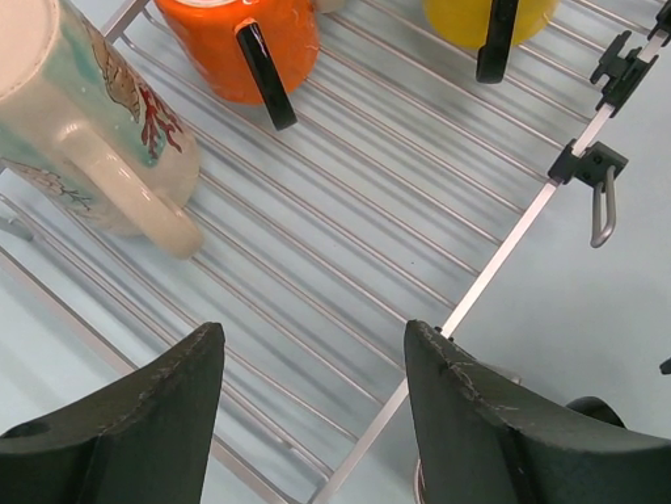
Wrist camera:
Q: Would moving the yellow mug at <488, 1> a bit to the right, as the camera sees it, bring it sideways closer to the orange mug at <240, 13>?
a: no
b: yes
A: a
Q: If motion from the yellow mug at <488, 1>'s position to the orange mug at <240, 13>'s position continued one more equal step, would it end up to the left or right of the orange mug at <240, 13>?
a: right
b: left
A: b
